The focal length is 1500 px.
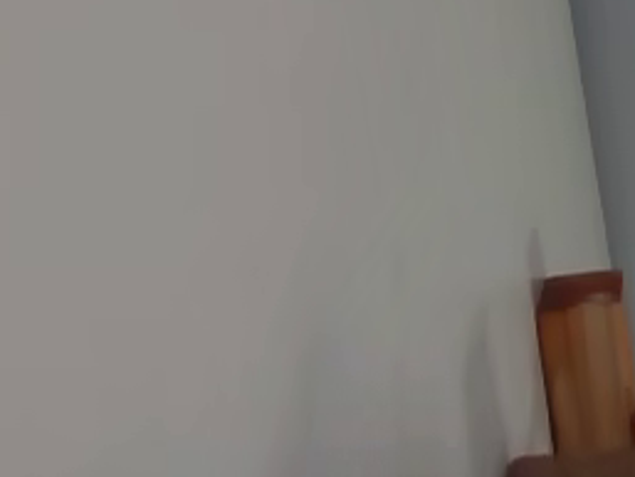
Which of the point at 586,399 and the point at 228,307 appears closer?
the point at 228,307

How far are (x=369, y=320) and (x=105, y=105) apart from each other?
0.197 feet

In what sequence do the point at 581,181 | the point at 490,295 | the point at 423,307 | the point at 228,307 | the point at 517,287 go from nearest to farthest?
1. the point at 228,307
2. the point at 423,307
3. the point at 490,295
4. the point at 517,287
5. the point at 581,181

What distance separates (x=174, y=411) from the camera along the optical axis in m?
0.089

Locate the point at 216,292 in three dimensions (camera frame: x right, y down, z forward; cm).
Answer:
(-0.6, 0.3, 9.8)

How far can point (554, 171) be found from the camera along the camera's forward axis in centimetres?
37.5

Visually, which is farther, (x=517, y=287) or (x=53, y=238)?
(x=517, y=287)

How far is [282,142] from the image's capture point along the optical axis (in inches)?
4.60

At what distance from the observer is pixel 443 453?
0.547ft

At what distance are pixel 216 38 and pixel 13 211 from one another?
1.36 inches

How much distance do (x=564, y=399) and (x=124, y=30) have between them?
199 mm

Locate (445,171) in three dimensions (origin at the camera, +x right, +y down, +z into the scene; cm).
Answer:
(1.7, -0.9, 19.6)

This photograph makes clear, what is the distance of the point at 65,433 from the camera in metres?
0.075

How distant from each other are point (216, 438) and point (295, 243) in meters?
0.026

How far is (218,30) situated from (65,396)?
0.037 m

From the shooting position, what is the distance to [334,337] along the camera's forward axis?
4.96 inches

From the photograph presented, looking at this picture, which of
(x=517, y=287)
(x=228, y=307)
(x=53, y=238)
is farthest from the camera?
(x=517, y=287)

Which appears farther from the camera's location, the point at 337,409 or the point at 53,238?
the point at 337,409

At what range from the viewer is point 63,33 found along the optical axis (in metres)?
0.079

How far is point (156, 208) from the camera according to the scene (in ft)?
0.292

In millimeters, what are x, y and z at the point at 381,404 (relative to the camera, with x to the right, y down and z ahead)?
(6, 15, 139)

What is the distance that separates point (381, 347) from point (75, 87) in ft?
0.222

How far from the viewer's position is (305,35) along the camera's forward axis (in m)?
0.128
